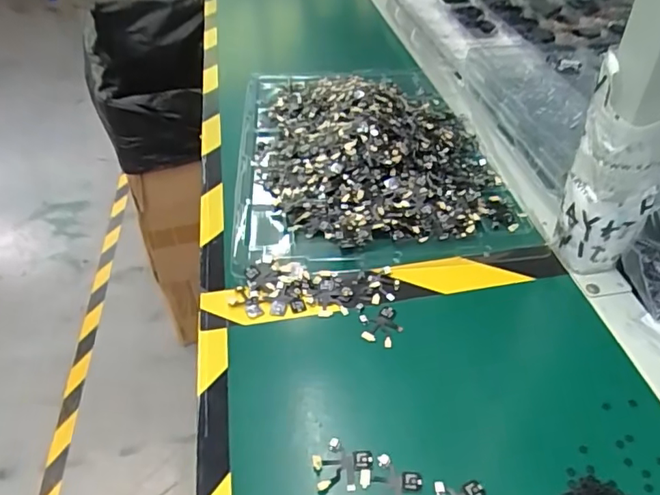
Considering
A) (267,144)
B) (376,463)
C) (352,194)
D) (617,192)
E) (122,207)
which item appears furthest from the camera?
(122,207)

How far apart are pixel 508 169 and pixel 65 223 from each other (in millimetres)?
1615

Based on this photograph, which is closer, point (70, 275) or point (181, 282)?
point (181, 282)

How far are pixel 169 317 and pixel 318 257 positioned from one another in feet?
3.501

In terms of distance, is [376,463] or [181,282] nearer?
[376,463]

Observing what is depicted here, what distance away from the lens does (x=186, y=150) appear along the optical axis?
102.5 centimetres

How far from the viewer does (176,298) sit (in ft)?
4.329

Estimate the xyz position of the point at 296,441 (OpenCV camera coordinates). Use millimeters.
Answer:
(-21, 120, 333)

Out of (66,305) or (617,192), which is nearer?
(617,192)

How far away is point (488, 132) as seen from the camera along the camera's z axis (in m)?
0.611

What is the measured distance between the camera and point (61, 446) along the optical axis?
3.914 ft

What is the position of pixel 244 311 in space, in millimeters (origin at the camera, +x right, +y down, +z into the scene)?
(-65, 49, 415)

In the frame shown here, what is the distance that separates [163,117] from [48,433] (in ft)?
2.480

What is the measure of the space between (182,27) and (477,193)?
1120 mm

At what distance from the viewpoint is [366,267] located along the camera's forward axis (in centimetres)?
44.4

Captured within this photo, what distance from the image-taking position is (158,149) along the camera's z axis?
1.021 metres

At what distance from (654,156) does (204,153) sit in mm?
444

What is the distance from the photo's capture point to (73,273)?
1628 mm

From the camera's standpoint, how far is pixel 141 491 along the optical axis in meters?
1.087

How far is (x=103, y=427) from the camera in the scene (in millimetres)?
1210

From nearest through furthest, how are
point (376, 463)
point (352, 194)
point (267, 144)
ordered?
point (376, 463) → point (352, 194) → point (267, 144)

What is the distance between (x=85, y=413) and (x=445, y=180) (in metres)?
1.081

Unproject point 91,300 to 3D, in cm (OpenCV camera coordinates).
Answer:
(-65.9, 14.7, 151.6)
